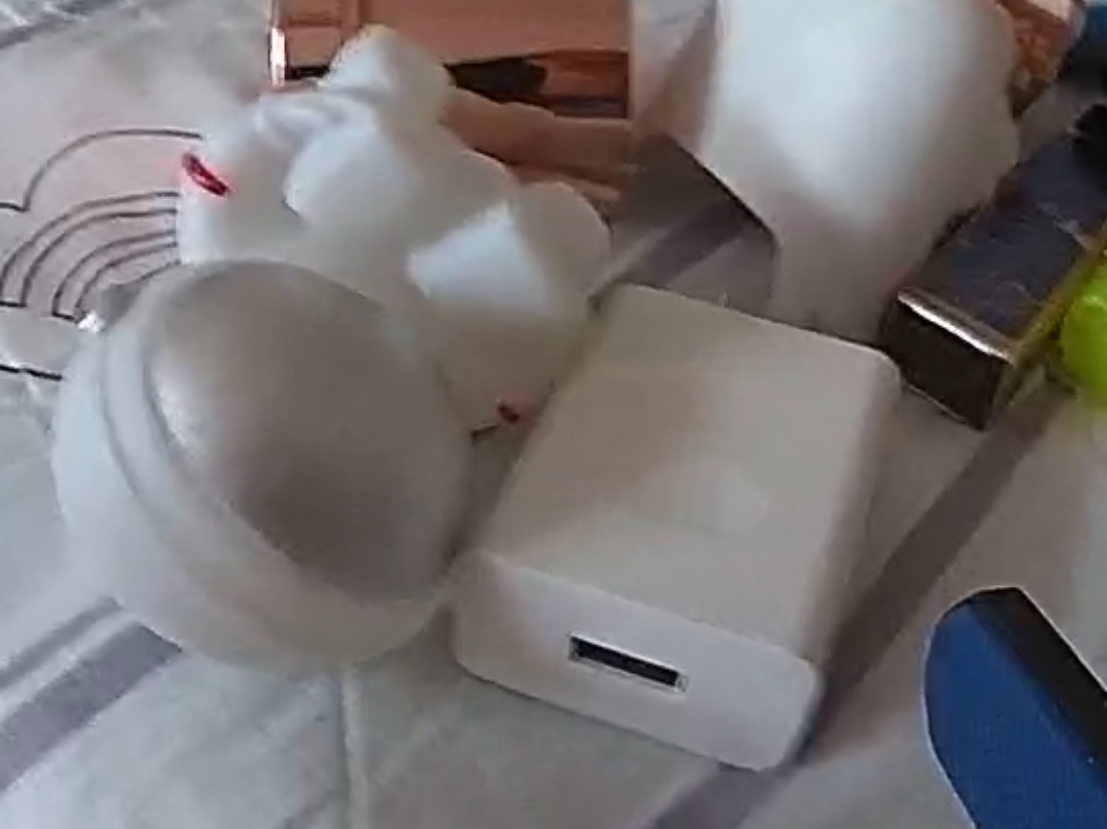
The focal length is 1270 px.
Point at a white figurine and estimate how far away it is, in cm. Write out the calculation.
Location: (348, 179)
Opposite edges: (235, 116), (588, 316)
Size in the image = √((588 − 235)² + (316 − 116)²) = 406 px
Physical size ≈ 4.7 cm
Depth = focal length × physical size / size in the image = 1270 × 4.7 / 406 = 14.7 cm
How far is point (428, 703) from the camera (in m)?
0.13
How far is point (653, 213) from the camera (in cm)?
19.6
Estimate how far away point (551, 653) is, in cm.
12.6
